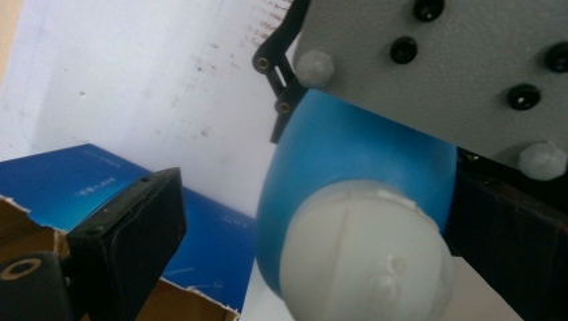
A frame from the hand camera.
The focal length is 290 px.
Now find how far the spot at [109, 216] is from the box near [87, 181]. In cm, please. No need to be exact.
approx. 26 centimeters
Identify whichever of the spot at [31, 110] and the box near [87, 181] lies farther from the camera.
the spot at [31, 110]
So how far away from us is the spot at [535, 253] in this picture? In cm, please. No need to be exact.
approx. 8 centimeters
